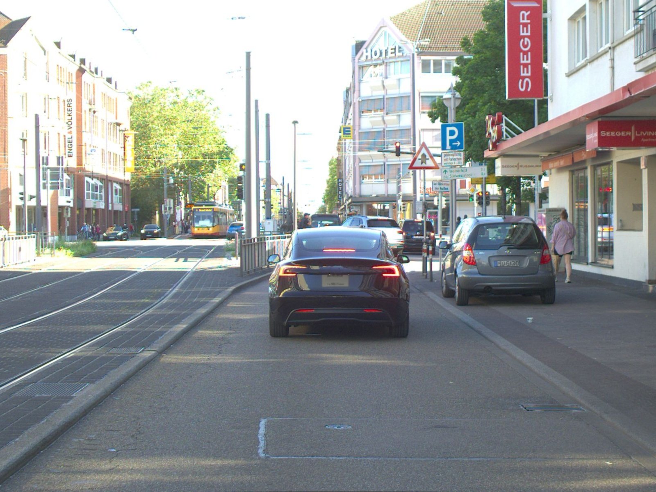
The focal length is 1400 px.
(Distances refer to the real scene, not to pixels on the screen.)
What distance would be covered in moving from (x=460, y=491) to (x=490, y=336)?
11.1 m

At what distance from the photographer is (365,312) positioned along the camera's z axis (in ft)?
57.0

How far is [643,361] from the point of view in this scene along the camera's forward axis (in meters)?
15.2

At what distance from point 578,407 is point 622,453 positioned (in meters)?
2.42

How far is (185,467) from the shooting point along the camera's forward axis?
8736mm

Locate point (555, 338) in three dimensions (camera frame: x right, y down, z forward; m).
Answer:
(2.98, 1.20, 18.40)

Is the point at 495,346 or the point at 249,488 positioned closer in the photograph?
the point at 249,488

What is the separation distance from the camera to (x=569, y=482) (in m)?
8.35

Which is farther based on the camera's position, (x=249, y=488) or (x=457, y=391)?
(x=457, y=391)

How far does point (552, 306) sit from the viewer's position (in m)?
24.6

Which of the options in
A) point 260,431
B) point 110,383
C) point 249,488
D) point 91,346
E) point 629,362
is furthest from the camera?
point 91,346

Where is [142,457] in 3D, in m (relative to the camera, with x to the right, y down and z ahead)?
(-1.21, 1.38, 9.22)

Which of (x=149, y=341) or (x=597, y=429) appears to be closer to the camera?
(x=597, y=429)

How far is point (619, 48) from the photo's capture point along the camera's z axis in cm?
3301

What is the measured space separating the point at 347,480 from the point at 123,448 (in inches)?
74.0

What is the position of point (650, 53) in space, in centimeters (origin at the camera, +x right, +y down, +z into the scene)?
(659, -390, 2866)

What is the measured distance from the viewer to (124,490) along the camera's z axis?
8.03 metres

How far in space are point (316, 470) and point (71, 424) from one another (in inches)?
91.8

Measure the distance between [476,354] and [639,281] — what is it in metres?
14.4

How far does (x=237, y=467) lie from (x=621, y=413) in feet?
12.3

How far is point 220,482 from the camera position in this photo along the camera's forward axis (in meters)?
8.25

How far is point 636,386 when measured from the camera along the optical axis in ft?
42.7

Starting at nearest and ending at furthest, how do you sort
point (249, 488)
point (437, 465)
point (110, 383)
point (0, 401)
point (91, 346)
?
1. point (249, 488)
2. point (437, 465)
3. point (0, 401)
4. point (110, 383)
5. point (91, 346)
